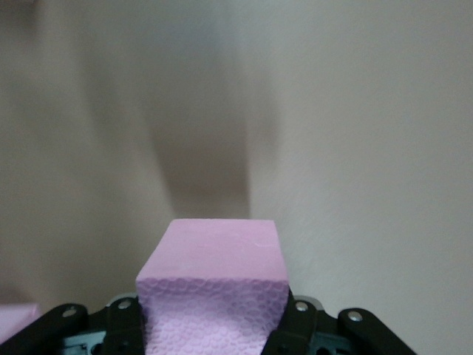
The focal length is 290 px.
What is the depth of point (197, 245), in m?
0.14
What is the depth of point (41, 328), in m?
0.10
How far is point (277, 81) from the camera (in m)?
0.21
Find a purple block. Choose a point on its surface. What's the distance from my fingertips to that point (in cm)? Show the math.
Where the fingertips would meet: pixel (220, 289), depth ≈ 16.4 cm
Purple block: pixel (212, 285), depth ≈ 11.4 cm
Ahead = object depth − fingertip depth = 11.4 − 16.4 = -5.0 cm
Right of the fingertips ≈ 0.0 cm
Down from the fingertips ≈ -2.0 cm
Straight-line distance = √(ahead² + right² + down²) = √((-5.0)² + 0.0² + (-2.0)²) = 5.4 cm
